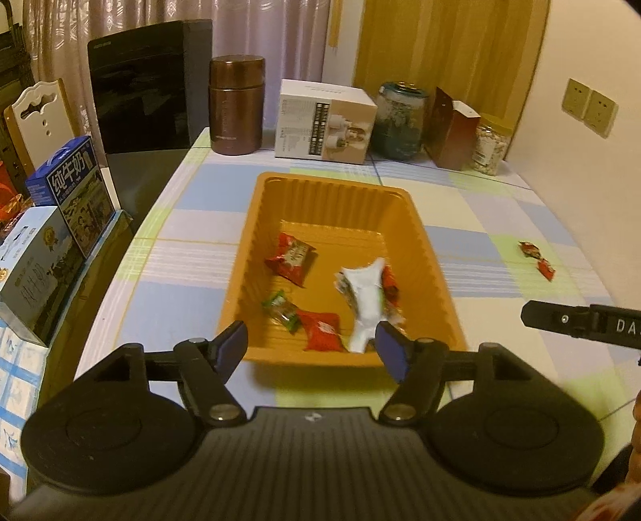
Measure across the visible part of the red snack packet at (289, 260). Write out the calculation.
Actual size ≈ 4.6 cm
Opposite edges: (281, 275), (301, 241)
Apparent size = sqrt((301 - 281)^2 + (275 - 241)^2) = 39 px
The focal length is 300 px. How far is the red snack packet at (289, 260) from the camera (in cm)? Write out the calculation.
Depth = focal length * actual size / apparent size = 300 * 4.6 / 39 = 35.4 cm
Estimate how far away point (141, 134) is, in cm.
70.8
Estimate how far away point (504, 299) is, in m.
0.353
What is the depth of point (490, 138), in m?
0.581
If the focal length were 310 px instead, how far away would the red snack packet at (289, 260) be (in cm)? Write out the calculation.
Depth = focal length * actual size / apparent size = 310 * 4.6 / 39 = 36.6 cm
